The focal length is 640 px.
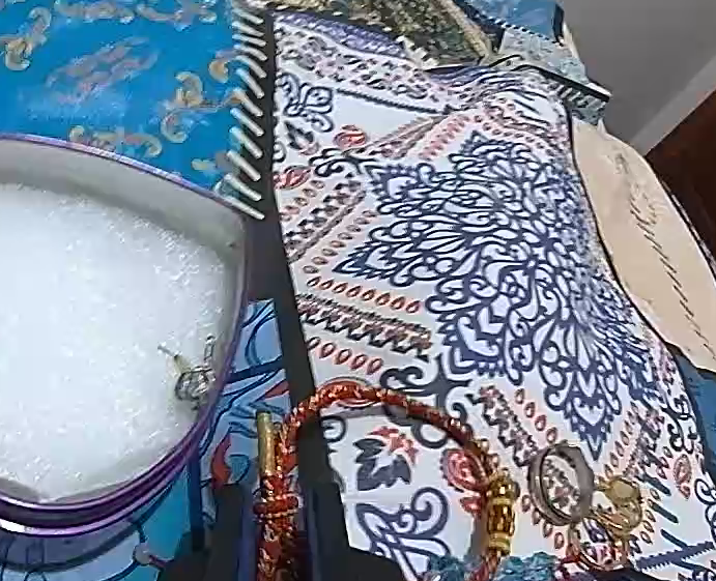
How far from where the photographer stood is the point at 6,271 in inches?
5.23

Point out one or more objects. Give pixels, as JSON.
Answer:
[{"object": "red bracelet", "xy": [391, 495]}]

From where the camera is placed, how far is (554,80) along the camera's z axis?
60.2 centimetres

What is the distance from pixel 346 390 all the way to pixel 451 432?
28 mm

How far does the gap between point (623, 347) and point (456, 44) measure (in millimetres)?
332

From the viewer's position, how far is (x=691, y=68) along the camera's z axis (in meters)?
1.935

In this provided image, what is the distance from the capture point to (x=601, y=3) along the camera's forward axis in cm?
167.9

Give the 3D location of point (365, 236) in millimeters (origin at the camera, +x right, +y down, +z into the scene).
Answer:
(3, -18, 216)

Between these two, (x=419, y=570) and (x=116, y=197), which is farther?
(x=116, y=197)

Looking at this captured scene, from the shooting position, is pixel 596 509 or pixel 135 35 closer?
pixel 596 509

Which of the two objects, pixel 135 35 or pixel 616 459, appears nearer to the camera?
pixel 616 459

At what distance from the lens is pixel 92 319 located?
13.7 cm

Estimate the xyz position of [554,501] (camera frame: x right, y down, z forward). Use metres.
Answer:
(0.055, 0.056, 0.162)

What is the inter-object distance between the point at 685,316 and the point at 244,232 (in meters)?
0.283

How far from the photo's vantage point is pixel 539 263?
8.10 inches

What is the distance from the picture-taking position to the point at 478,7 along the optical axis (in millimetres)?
669

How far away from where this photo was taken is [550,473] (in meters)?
0.167

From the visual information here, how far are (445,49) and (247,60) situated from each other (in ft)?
0.815
